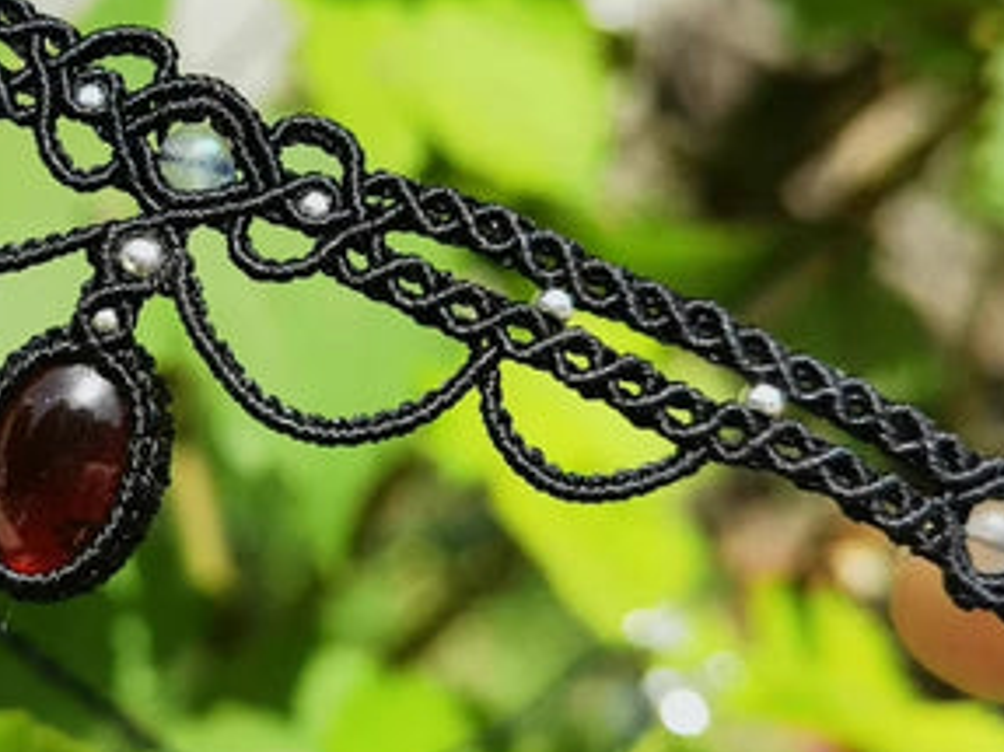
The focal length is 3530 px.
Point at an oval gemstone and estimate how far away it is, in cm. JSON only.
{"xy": [54, 466], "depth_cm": 26.9}
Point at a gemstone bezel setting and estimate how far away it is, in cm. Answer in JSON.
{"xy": [127, 487], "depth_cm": 26.7}
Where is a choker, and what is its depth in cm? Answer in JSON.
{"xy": [260, 218], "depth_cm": 26.8}
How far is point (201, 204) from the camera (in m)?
0.270
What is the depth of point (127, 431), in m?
0.267
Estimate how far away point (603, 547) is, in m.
0.394
